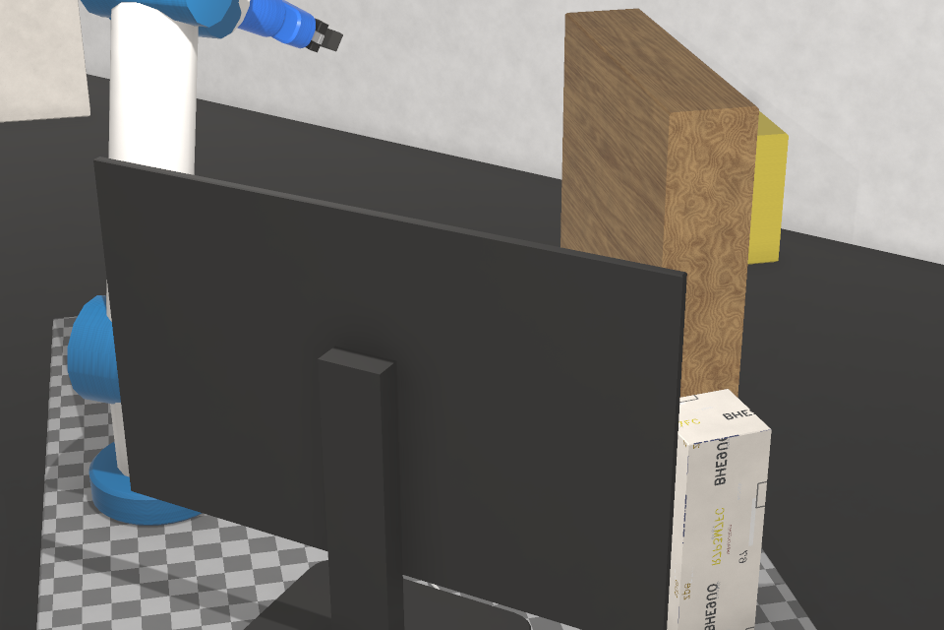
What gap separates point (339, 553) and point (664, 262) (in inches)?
65.39

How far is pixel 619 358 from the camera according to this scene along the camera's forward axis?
3.671 feet

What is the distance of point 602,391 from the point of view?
44.74 inches

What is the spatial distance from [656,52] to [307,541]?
6.339ft

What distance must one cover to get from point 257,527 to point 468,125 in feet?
9.917

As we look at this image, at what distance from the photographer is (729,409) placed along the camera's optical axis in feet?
4.300

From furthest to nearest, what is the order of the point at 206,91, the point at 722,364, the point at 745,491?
the point at 206,91 → the point at 722,364 → the point at 745,491

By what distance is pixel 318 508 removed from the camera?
1.316 meters

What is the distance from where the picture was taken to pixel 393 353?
121.4 cm

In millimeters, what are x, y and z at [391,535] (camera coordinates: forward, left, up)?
(1265, 63, -174)

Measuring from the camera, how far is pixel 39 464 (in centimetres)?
289.4

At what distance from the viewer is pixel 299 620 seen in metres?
1.367

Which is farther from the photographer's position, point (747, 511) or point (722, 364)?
point (722, 364)

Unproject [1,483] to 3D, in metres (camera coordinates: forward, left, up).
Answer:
(2.833, 0.835, -0.299)

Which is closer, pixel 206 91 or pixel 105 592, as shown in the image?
pixel 105 592

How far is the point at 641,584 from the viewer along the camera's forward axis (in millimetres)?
1187

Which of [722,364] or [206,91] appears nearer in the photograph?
[722,364]

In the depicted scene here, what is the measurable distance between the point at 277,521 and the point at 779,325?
221.2 cm

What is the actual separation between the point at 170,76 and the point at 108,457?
39.1cm

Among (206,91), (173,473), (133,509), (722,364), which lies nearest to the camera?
(173,473)

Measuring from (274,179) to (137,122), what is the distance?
2.795 m

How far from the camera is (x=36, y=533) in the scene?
2.690 metres

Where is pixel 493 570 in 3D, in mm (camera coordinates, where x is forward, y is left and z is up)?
(1251, -17, -200)
